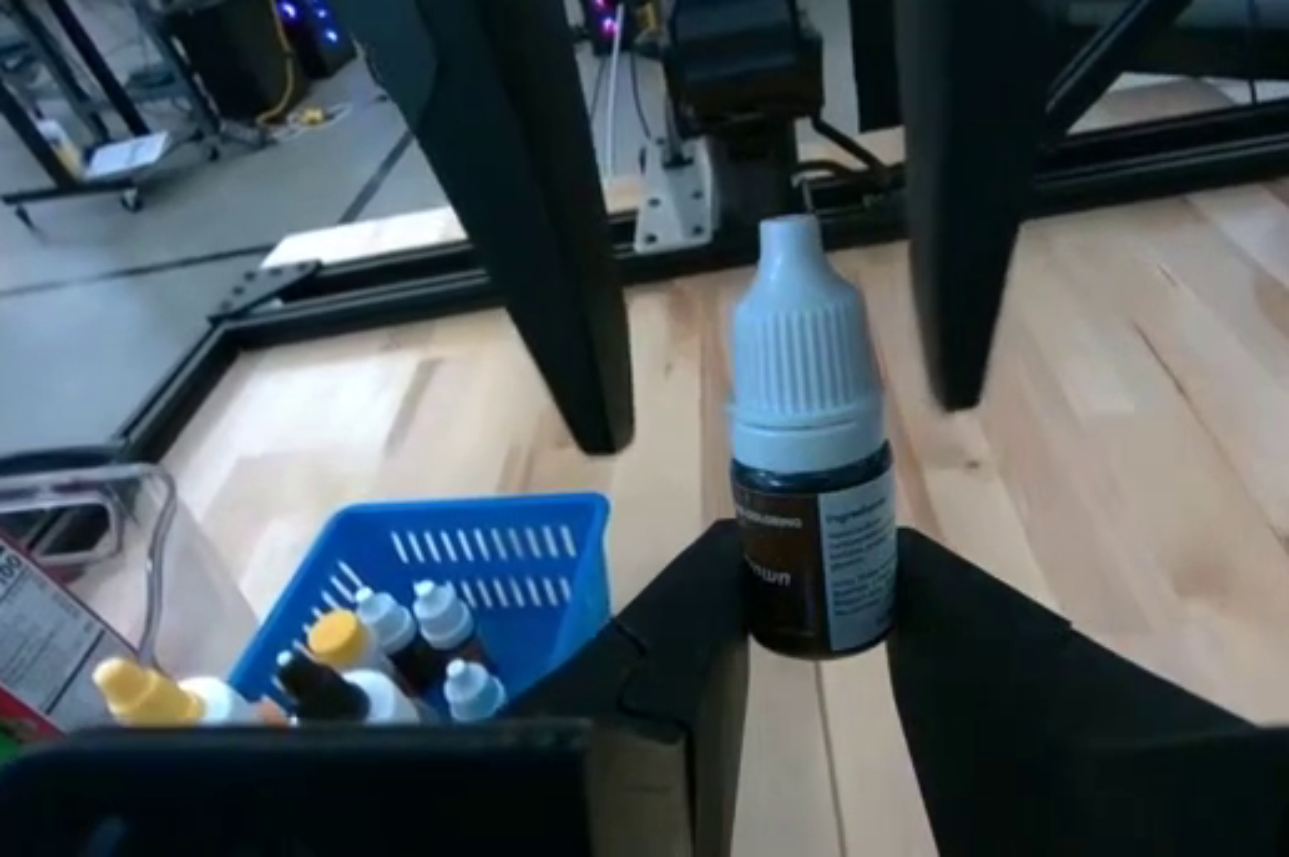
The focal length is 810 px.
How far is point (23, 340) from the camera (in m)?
2.543
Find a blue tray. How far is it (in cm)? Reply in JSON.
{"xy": [512, 546], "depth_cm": 30.8}
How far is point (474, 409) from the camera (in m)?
0.447
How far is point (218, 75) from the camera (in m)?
3.535
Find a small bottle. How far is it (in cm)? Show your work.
Position in the image: (811, 449)
Opposite edges: (793, 217), (824, 656)
Apparent size = sqrt((824 - 793)^2 + (656 - 217)^2) = 440 px
Physical size ≈ 4.8 cm
Depth = focal length * physical size / apparent size = 810 * 4.8 / 440 = 8.8 cm
